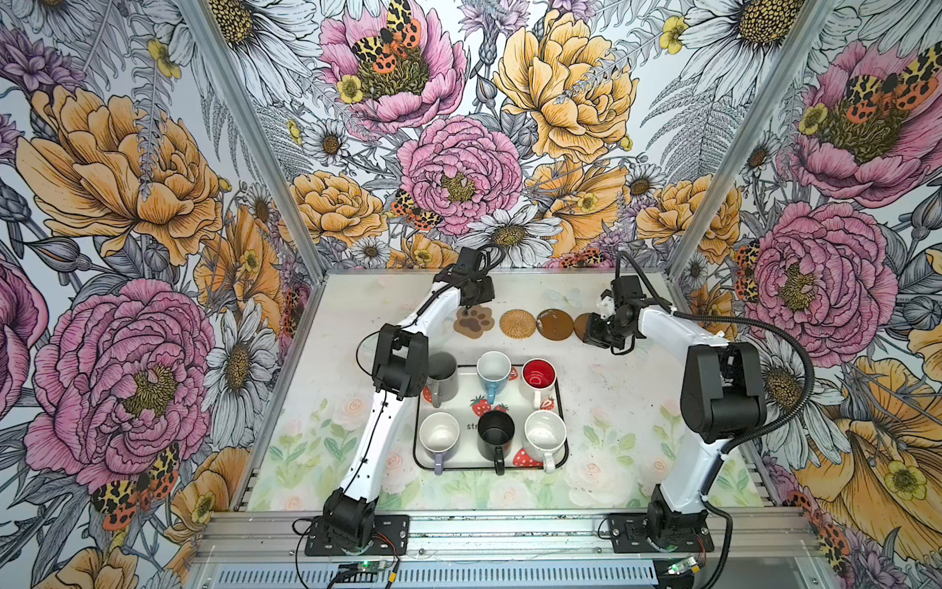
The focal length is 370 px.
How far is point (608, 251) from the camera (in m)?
1.246
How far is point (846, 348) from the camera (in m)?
0.695
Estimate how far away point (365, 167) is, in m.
1.005
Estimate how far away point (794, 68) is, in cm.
80.1
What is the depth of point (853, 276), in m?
0.683
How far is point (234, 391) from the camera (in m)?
0.859
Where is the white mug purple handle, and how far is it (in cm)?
(439, 433), 87.5 cm
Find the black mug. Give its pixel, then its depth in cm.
(496, 429), 87.8 cm
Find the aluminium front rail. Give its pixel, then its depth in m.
(239, 536), 0.770 m
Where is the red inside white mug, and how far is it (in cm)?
(539, 375), 95.7 cm
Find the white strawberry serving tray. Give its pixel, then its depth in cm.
(514, 398), 95.2 cm
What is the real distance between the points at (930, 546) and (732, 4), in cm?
100.4
